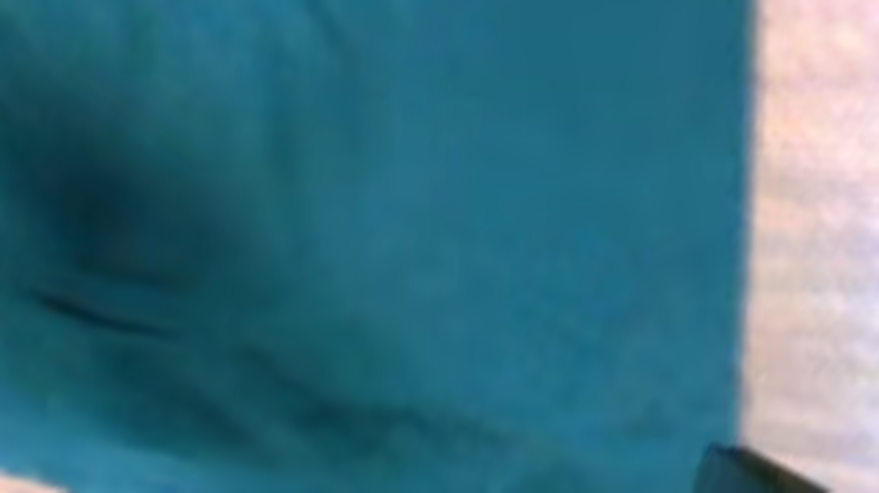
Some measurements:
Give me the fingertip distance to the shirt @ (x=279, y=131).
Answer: 24.7 centimeters
